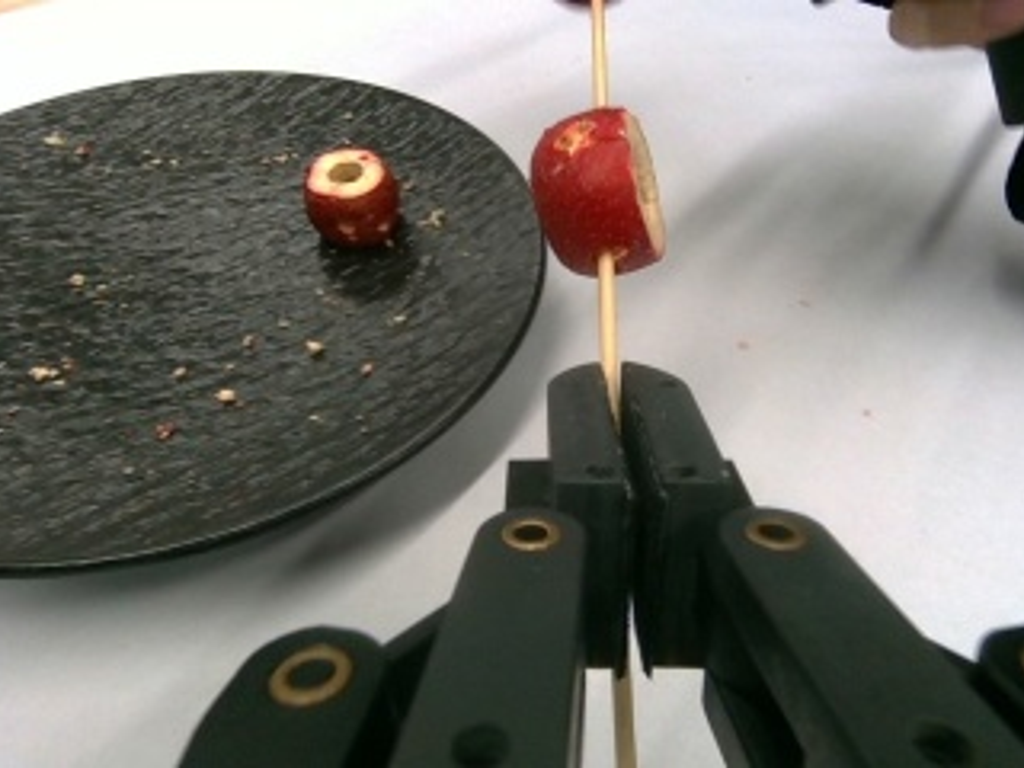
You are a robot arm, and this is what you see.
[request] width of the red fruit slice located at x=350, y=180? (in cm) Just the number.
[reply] 2.8
